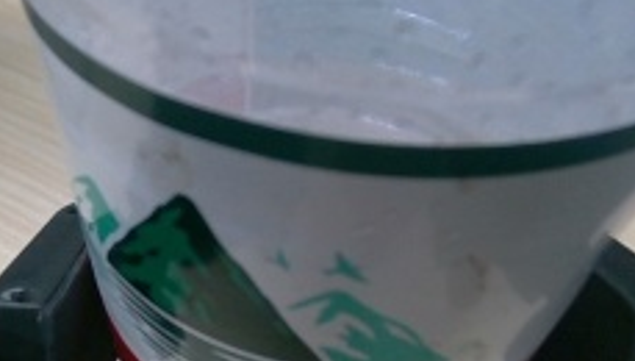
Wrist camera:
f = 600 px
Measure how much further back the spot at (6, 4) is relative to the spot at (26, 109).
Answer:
~7.0 cm
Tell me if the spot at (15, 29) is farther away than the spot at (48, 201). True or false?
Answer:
true
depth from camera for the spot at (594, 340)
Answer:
~8.1 cm
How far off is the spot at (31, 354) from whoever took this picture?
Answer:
~6.6 cm
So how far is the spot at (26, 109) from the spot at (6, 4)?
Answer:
~11.0 cm
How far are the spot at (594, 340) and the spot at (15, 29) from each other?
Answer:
~32.8 cm
